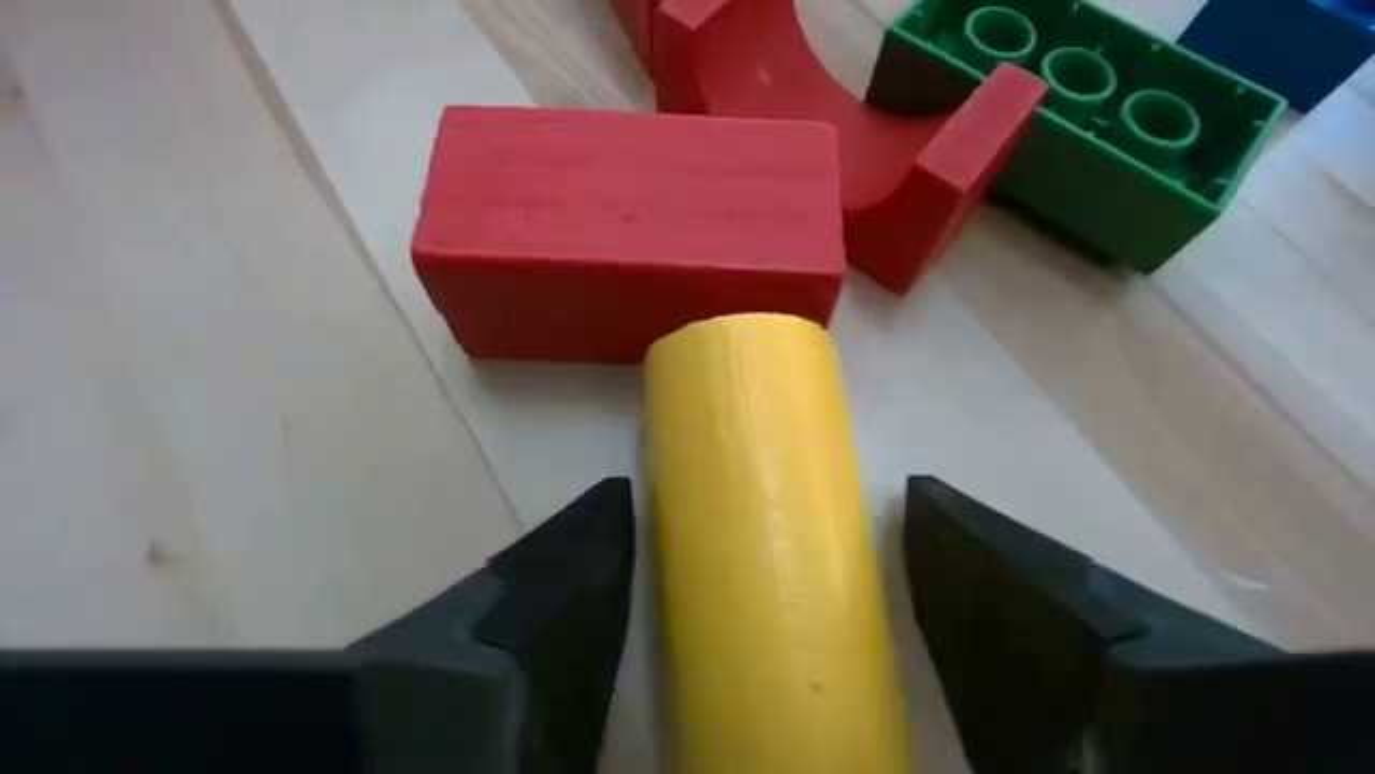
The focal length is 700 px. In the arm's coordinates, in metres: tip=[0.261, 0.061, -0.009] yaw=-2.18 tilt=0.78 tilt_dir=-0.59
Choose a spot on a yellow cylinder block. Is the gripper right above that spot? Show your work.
Yellow cylinder block: at (765, 536)
Going straight down, the gripper lands at: (763, 508)
Offset right in the image ~ -0.002 m
Offset up in the image ~ -0.009 m
Image right, in the arm's axes = (cos(yaw), sin(yaw)) = (cos(-2.18), sin(-2.18)) = (-0.572, -0.820)
Image up, in the arm's axes = (-sin(yaw), cos(yaw)) = (0.820, -0.572)
Move = offset right * image right + offset up * image up = -0.002 * (-0.572, -0.820) + (-0.009) * (0.820, -0.572) = (-0.006, 0.007) m
New position = tip + move = (0.261, 0.061) + (-0.006, 0.007) = (0.255, 0.068) m
Distance to move = sqrt((-0.006)**2 + 0.007**2) = 0.009 m
Lined up (within 0.02 m)? 0.009 < 0.02, so yes
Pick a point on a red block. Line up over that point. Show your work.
Red block: at (626, 226)
Going straight down, the gripper lands at: (763, 508)
Offset right in the image ~ -0.021 m
Offset up in the image ~ 0.033 m
Image right, in the arm's axes = (cos(yaw), sin(yaw)) = (cos(-2.18), sin(-2.18)) = (-0.572, -0.820)
Image up, in the arm's axes = (-sin(yaw), cos(yaw)) = (0.820, -0.572)
Move = offset right * image right + offset up * image up = -0.021 * (-0.572, -0.820) + 0.033 * (0.820, -0.572) = (0.039, -0.002) m
New position = tip + move = (0.261, 0.061) + (0.039, -0.002) = (0.300, 0.059) m
Distance to move = sqrt(0.039**2 + (-0.002)**2) = 0.039 m
Lined up to begin with (within 0.02 m)? 0.039 >= 0.02, so no
